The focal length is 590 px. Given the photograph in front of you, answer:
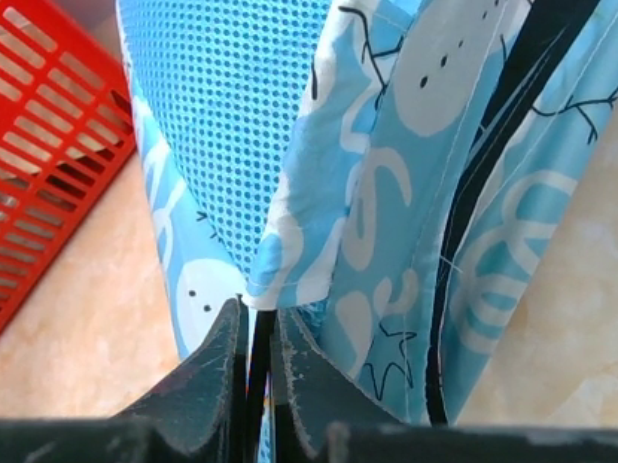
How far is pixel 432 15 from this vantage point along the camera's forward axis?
12.3cm

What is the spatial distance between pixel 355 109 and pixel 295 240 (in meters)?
0.03

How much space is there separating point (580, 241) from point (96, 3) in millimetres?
572

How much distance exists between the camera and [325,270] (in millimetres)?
132

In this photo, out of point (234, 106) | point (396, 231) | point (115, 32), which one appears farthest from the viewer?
point (115, 32)

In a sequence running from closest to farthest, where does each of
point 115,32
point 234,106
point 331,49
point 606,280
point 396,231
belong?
point 331,49 → point 396,231 → point 234,106 → point 606,280 → point 115,32

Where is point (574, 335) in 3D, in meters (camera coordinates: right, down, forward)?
(0.120, 0.047, 0.271)

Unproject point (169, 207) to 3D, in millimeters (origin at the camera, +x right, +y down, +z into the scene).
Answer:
(-48, -8, 198)

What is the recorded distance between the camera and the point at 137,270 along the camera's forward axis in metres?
0.46

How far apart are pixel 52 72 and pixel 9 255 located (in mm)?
165

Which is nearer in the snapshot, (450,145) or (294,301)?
(294,301)

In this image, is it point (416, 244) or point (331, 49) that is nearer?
point (331, 49)

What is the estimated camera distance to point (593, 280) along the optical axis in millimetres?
276

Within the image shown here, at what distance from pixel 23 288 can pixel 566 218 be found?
0.45m

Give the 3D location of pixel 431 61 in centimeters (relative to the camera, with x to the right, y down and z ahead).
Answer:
(2.7, -3.7, 13.0)

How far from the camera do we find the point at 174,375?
93 mm

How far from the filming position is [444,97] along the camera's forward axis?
0.14m

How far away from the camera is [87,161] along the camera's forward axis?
48.5 centimetres

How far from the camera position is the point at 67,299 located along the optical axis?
0.49 metres

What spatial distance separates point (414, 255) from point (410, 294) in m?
0.01

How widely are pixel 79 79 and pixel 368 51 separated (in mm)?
382

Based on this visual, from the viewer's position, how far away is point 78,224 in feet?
1.72

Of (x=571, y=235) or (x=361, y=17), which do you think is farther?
(x=571, y=235)
